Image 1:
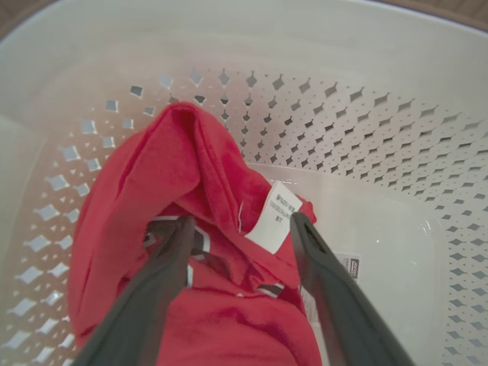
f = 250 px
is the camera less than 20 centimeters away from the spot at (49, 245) Yes.
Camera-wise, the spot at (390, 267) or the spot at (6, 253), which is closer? That would be the spot at (6, 253).
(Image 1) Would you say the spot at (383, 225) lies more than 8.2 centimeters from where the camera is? Yes.
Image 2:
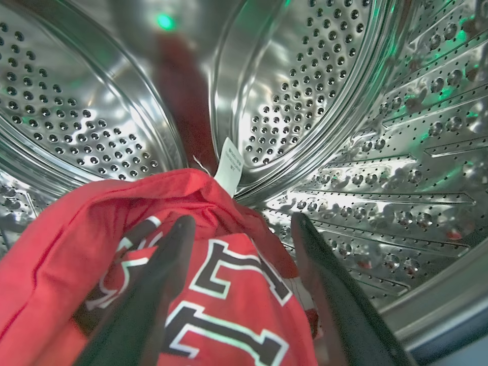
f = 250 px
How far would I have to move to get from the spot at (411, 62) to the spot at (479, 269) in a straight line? It comes to 19.4 centimeters.
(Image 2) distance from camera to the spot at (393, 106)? It's about 24.1 centimeters away.
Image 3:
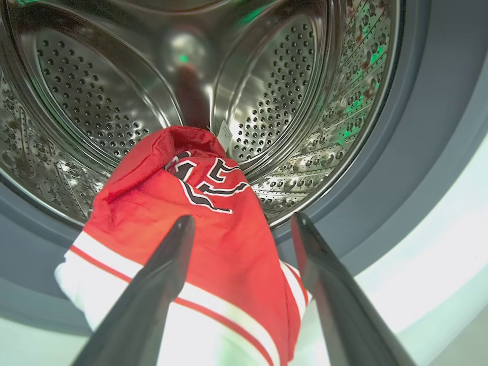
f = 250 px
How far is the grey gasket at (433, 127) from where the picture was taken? Roughly 13.6 centimeters from the viewpoint.
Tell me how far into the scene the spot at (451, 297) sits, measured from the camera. The camera is 19.0 centimeters from the spot at (451, 297).
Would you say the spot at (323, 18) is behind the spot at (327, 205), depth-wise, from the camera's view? Yes.
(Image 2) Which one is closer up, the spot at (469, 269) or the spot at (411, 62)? That would be the spot at (469, 269).
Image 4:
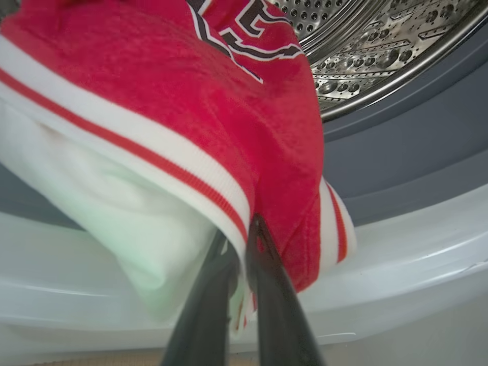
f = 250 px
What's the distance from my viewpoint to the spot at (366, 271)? I'd say 15.0 centimeters.
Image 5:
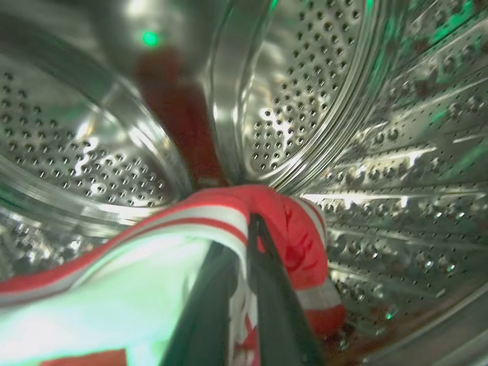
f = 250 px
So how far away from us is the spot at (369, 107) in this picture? 24.9 centimeters or so.
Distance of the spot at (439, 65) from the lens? Roughly 19.3 centimeters.
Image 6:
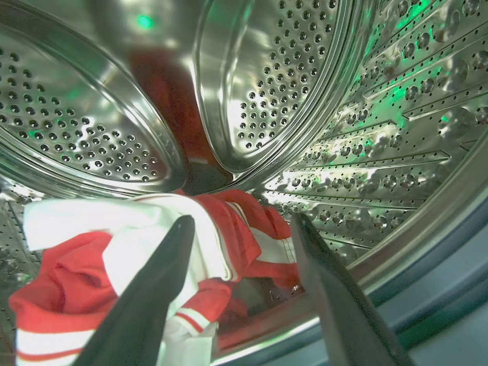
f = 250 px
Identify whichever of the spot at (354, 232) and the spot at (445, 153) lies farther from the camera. the spot at (354, 232)
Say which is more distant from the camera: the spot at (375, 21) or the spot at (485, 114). Farther: the spot at (375, 21)
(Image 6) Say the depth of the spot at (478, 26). Its depth is about 15.6 centimeters.
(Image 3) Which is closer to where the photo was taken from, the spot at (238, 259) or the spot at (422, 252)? It's the spot at (238, 259).
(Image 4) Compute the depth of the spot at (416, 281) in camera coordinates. 15.1 centimeters from the camera.
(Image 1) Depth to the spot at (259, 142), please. 17.1 centimeters from the camera.
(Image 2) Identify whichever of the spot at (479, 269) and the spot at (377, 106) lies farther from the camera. Probably the spot at (377, 106).
